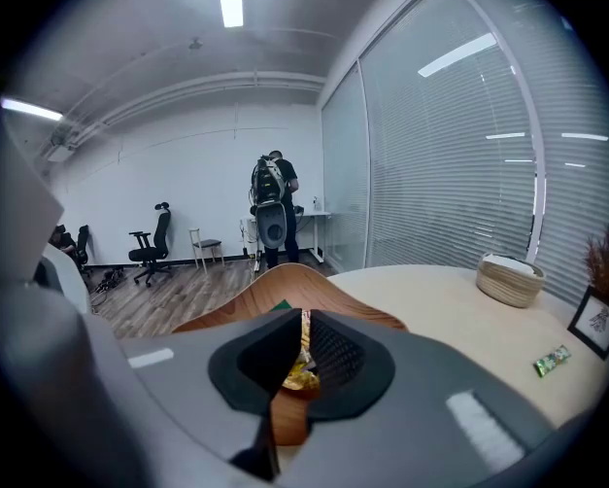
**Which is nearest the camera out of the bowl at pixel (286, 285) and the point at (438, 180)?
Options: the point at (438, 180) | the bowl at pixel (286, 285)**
the bowl at pixel (286, 285)

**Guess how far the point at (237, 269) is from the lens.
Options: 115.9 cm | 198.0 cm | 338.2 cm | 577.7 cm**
198.0 cm

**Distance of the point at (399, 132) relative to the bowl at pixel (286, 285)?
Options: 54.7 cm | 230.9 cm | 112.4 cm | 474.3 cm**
112.4 cm

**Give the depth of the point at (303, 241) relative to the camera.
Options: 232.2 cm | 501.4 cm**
232.2 cm

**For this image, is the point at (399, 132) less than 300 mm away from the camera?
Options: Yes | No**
No

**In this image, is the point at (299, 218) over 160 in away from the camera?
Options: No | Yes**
No

